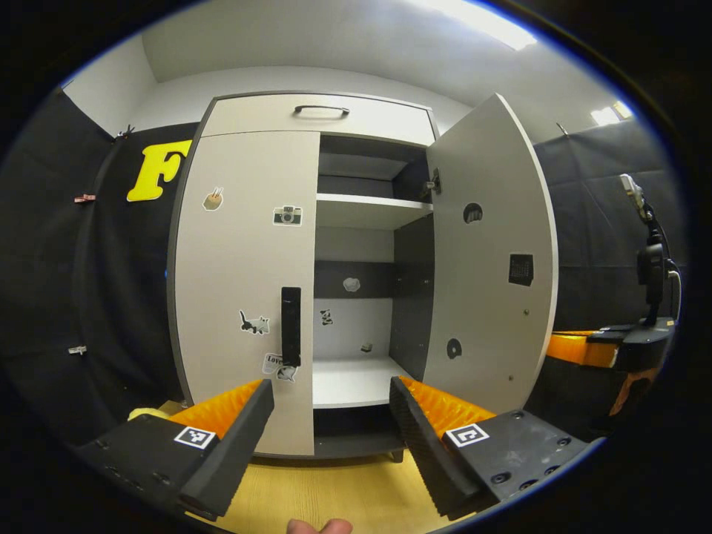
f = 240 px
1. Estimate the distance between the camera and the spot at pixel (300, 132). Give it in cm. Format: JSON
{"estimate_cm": 38.9}
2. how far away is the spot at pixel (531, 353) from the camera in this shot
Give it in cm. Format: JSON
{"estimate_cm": 19.9}
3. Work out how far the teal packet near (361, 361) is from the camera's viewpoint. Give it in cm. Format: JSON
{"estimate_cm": null}
